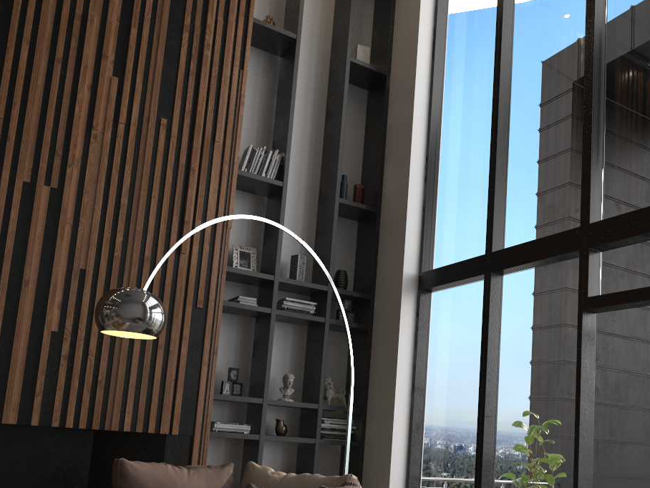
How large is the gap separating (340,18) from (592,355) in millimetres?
4102

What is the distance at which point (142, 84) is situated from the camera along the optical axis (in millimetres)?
4882

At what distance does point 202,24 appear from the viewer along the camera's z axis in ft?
17.3

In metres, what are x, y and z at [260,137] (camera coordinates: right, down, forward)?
(-0.58, -0.94, 5.85)

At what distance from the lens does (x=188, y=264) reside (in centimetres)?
476

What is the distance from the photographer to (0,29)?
178 inches

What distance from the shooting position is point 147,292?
2.86m

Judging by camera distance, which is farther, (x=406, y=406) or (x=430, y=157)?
(x=430, y=157)

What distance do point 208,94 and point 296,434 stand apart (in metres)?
2.91

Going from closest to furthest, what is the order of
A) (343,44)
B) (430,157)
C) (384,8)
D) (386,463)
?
(386,463), (430,157), (343,44), (384,8)

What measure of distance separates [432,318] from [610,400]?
10.8 ft

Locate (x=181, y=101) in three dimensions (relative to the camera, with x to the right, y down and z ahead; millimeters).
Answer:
(-1096, -1068, 5030)

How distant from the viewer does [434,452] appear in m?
4.86

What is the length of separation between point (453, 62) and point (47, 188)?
11.7ft

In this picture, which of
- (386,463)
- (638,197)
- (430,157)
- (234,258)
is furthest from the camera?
(430,157)

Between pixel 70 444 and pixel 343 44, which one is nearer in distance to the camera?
pixel 70 444

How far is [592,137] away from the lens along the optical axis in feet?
13.5

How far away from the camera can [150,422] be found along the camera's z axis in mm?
4336

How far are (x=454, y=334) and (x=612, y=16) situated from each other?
7.91 feet

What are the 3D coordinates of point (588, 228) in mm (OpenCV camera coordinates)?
(1633, -93, 3940)

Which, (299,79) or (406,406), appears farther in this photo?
(299,79)

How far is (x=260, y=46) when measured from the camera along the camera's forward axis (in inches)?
237

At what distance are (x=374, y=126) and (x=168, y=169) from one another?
7.41 ft
